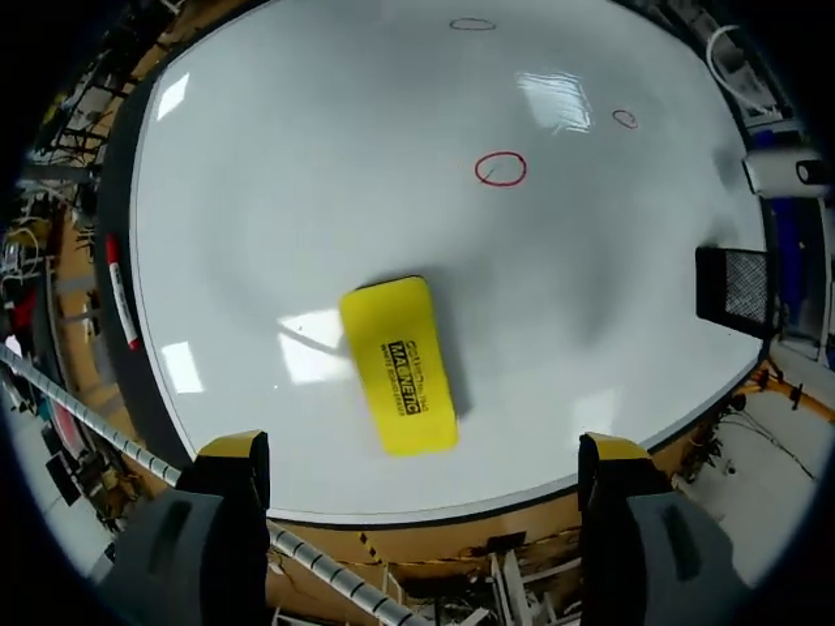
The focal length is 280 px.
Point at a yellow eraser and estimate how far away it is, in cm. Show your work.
Location: (386, 316)
Opposite edges: (361, 377), (441, 360)
Size in pixels = √((441 − 361)² + (377 − 360)²) = 82 px
Actual size ≈ 4.7 cm
Depth = focal length × actual size / size in pixels = 280 × 4.7 / 82 = 16.0 cm
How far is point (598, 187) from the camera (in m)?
0.157
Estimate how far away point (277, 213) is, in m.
0.158
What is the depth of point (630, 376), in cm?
18.5
